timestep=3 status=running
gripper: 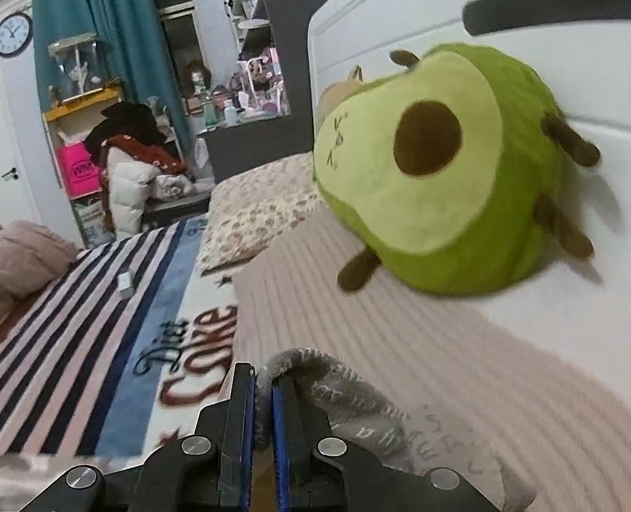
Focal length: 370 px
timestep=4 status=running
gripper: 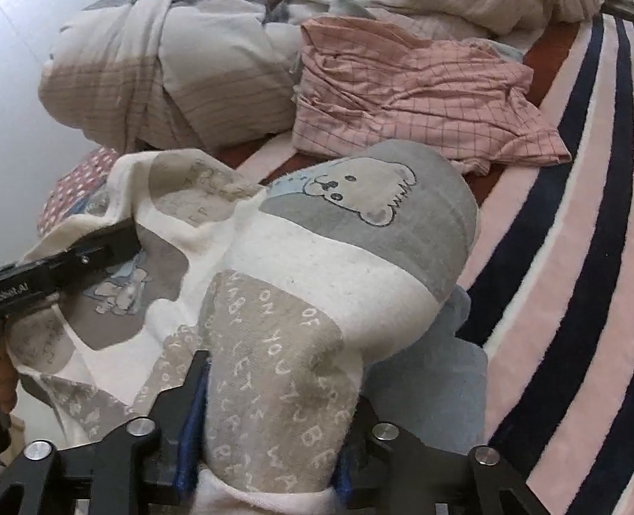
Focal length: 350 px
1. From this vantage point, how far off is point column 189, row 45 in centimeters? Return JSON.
{"answer_cm": 36.4}
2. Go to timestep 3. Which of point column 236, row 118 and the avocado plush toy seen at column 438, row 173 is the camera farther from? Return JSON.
{"answer": "point column 236, row 118"}
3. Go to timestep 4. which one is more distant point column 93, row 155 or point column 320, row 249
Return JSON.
{"answer": "point column 93, row 155"}
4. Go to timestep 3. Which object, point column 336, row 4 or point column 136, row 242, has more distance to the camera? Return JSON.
{"answer": "point column 136, row 242"}
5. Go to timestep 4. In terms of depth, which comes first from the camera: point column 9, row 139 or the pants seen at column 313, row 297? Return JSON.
{"answer": "pants seen at column 313, row 297"}
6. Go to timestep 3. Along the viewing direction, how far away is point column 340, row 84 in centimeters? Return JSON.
{"answer_cm": 83.7}
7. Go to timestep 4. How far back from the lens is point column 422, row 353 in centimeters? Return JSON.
{"answer_cm": 15.5}
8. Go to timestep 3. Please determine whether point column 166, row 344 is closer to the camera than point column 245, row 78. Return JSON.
{"answer": true}
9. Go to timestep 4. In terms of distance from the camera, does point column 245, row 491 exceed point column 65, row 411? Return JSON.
{"answer": false}
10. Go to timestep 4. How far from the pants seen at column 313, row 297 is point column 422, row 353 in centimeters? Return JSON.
{"answer_cm": 8.9}
